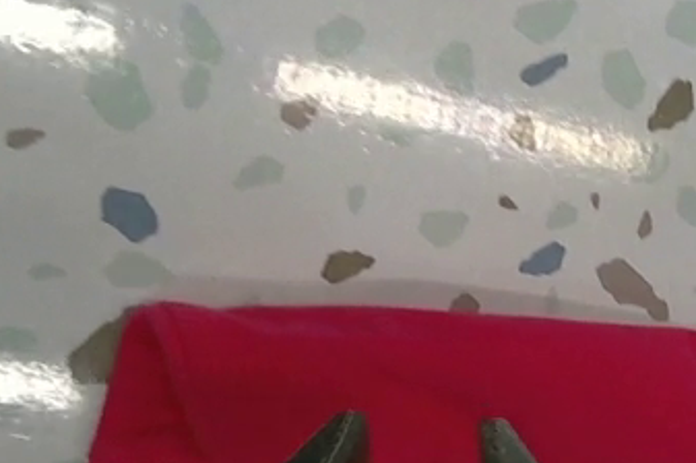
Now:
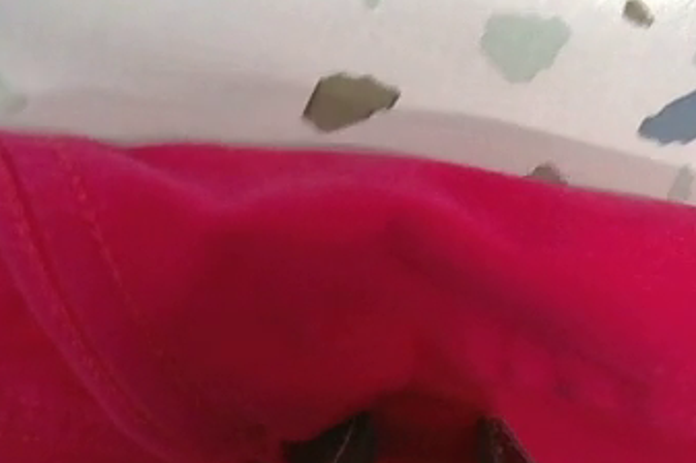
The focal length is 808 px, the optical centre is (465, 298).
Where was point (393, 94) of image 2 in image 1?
[371, 259]
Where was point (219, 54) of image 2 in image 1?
[275, 246]
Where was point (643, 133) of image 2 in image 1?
[522, 270]
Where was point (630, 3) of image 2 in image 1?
[502, 198]
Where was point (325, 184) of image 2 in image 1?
[335, 310]
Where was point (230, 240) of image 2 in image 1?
[285, 343]
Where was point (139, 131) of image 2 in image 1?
[232, 290]
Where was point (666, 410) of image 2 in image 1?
[556, 438]
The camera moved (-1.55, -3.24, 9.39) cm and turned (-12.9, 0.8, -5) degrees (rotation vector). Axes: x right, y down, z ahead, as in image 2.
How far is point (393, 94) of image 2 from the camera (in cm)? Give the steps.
In image 1: (371, 259)
Lens distortion: small
Corrected for the turn = (371, 259) rotated by (12.9, -0.8, 5) degrees = (368, 62)
Parallax in y = 62 − 94 = -32 px
Pixels from centre = 62 − 298 = -236 px
Depth = (focal length × move down − pixels from centre × move ahead) / parallax = (808 × (-3.24) − (-236) × 9.39) / (-32) = (-2617.92 − (-2216.04)) / (-32) = -401.88 / (-32) = 12.6 cm
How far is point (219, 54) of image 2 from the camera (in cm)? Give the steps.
In image 1: (275, 246)
Lens distortion: small
Corrected for the turn = (275, 246) rotated by (12.9, -0.8, 5) degrees = (268, 39)
Parallax in x = 268 − 219 = 49 px
Pixels from centre = 268 − 465 = -197 px
Depth = (focal length × move right − pixels from centre × move ahead) / parallax = (808 × (-1.55) − (-197) × 9.39) / 49 = (-1252.4 − (-1849.83)) / 49 = 597.43 / 49 = 12.2 cm
